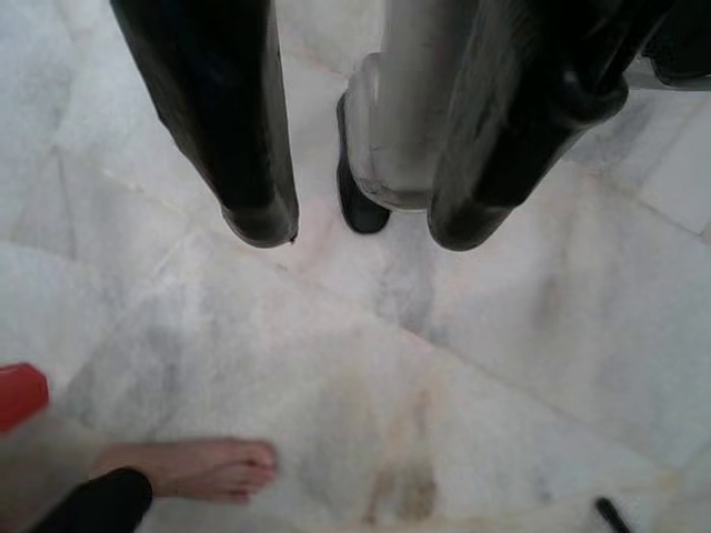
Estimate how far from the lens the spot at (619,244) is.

0.622 metres.

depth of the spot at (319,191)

0.598 metres.

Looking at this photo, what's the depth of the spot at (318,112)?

0.573 metres.

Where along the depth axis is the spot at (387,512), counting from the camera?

0.620 metres.

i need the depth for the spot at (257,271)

0.599 metres.

